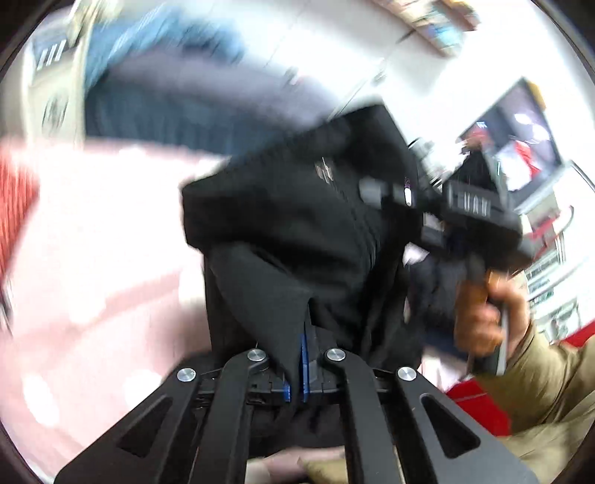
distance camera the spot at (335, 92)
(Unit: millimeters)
~1195 mm
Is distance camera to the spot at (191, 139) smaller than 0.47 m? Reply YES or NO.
NO
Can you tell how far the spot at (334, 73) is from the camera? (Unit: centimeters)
~109.6 cm
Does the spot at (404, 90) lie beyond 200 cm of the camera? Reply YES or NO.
NO
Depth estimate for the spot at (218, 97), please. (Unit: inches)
~28.1 in
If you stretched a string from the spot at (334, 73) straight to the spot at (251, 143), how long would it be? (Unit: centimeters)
~80.2 cm
